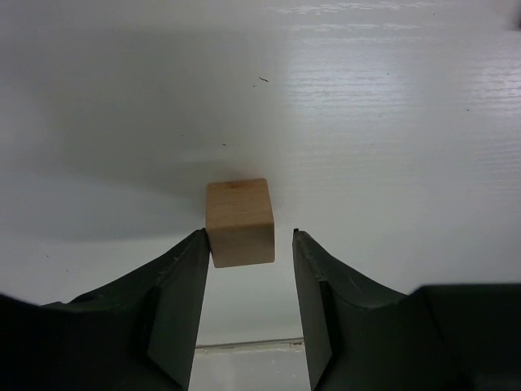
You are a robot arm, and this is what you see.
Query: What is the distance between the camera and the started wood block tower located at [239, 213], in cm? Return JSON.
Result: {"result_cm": 14.3}
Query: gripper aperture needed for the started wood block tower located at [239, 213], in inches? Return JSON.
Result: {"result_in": 1.2}
